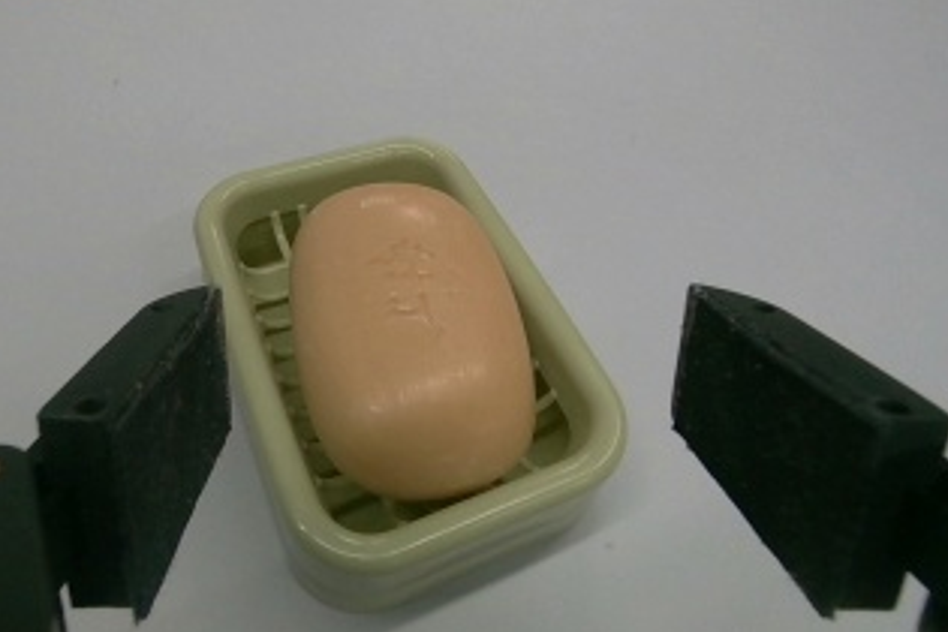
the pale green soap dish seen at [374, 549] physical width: 86 millimetres
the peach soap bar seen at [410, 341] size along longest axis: 83 millimetres
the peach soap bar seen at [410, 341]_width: 54 millimetres
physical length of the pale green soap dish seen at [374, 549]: 124 millimetres
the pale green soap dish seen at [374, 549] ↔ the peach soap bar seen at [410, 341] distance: 45 millimetres
